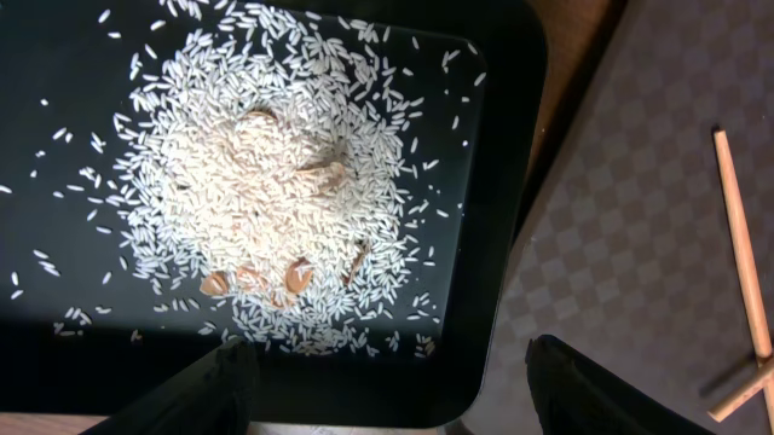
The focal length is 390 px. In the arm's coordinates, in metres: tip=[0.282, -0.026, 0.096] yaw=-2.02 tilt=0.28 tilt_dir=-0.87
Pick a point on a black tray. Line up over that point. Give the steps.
Black tray: pixel (496, 181)
Going straight down, the gripper lands at: (364, 245)
Gap right in the picture ≈ 0.058 m
Gap up in the picture ≈ 0.034 m
Picture right, in the arm's axes = (cos(yaw), sin(yaw)) = (cos(-2.02), sin(-2.02)) = (-0.434, -0.901)
Picture up, in the arm's axes = (-sin(yaw), cos(yaw)) = (0.901, -0.434)
Move = gap right * picture right + gap up * picture up = 0.058 * (-0.434, -0.901) + 0.034 * (0.901, -0.434) = (0.005, -0.067) m
Goal = tip + move = (0.282, -0.026) + (0.005, -0.067) = (0.287, -0.093) m
Distance to move = sqrt(0.005^2 + (-0.067)^2) = 0.067 m
Lined up before the move (within 0.02 m)? 0.067 >= 0.02, so no
